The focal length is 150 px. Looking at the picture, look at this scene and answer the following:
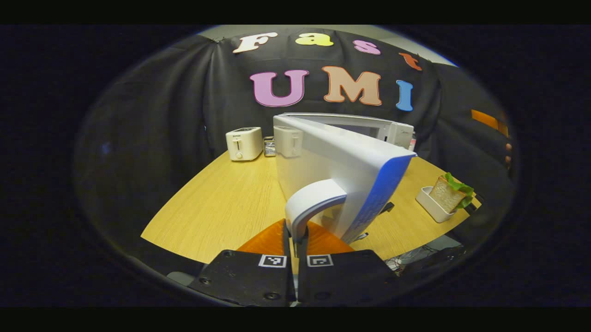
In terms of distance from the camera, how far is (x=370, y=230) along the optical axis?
0.249 meters

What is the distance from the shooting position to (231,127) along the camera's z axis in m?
0.775

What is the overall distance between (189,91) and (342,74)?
84.8 centimetres

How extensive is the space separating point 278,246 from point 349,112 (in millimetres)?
826

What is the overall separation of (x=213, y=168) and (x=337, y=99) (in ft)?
2.381

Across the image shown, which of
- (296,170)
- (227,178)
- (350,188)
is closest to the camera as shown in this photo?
(350,188)

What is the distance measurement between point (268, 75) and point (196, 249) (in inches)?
33.94

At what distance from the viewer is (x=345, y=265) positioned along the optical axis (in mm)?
63

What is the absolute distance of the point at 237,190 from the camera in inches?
15.33

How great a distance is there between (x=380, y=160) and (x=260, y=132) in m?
0.673

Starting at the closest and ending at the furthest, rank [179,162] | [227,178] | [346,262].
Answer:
[346,262]
[227,178]
[179,162]

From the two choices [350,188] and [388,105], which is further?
[388,105]

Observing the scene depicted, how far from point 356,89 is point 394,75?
30.6cm

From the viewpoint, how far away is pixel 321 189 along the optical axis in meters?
0.103

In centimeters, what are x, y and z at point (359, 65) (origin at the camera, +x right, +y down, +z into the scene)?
(36.0, -67.4, 57.0)

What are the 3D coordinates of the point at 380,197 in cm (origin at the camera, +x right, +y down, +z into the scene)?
(5.6, 2.0, 8.4)

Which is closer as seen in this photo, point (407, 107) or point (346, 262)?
point (346, 262)

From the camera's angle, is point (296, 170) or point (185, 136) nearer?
point (296, 170)

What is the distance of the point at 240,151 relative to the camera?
0.589 meters

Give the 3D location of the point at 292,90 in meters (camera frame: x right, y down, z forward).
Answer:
(-0.020, -0.484, 0.679)

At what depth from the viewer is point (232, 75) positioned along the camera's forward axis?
60.6cm

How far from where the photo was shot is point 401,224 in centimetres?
24.8

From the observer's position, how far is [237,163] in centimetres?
57.9
